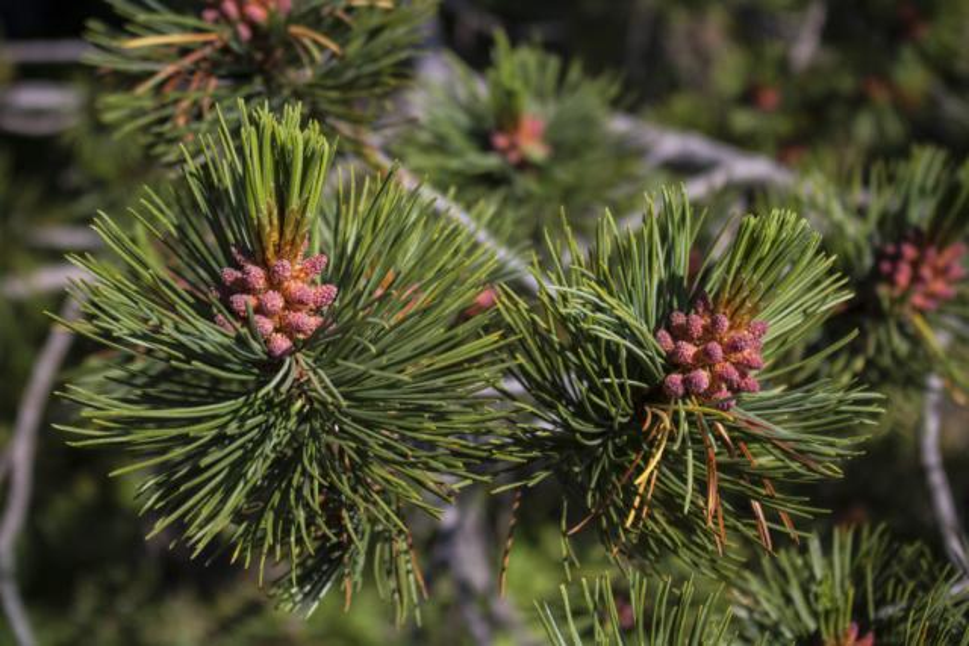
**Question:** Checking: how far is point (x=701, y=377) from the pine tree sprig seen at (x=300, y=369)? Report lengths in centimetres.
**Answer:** About 10.2 centimetres.

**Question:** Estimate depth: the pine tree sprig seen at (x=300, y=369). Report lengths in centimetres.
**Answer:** I'd estimate 33.0 centimetres.

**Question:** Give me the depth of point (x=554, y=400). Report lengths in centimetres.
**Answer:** 34.3 centimetres from the camera.

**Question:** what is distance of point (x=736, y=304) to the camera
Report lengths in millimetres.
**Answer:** I'd estimate 334 millimetres.

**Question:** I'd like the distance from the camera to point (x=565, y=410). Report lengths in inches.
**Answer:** Close to 13.4 inches.

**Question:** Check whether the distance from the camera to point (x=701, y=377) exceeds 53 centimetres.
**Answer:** Nope.

